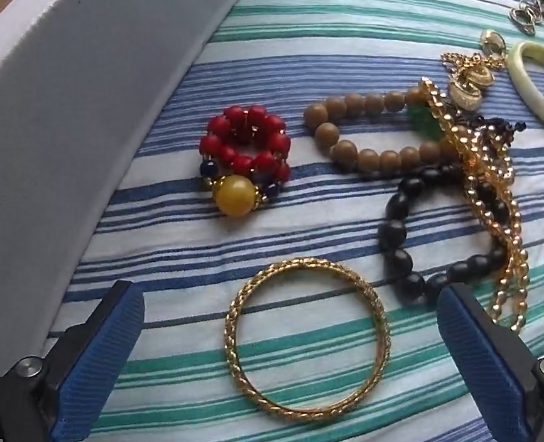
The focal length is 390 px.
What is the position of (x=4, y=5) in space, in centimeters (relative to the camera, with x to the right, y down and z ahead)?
(-18.3, -13.7, 18.3)

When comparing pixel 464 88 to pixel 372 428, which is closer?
pixel 372 428

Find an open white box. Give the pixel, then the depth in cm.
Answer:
[53,91], 8.9 cm

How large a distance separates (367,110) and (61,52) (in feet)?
0.489

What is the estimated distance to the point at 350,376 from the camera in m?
0.150

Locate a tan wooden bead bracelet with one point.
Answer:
(361, 135)

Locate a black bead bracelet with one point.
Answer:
(424, 235)

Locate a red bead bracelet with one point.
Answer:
(246, 150)

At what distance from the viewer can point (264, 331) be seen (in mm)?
151

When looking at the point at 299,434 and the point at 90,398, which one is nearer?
the point at 90,398

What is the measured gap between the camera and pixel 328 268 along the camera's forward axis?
160 mm

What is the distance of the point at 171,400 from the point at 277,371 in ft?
0.142

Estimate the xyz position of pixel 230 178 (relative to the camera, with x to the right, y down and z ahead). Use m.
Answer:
(-0.017, -0.017, 0.157)

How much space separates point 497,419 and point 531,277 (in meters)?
0.136

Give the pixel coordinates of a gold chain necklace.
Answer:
(493, 204)

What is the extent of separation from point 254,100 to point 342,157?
5.2cm

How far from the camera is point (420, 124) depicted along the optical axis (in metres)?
0.194

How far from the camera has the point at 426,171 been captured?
176 millimetres

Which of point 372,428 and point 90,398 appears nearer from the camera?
point 90,398

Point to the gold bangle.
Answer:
(308, 340)

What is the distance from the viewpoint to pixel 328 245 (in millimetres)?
166

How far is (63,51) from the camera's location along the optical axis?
3.33 inches

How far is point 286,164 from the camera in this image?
6.72 inches
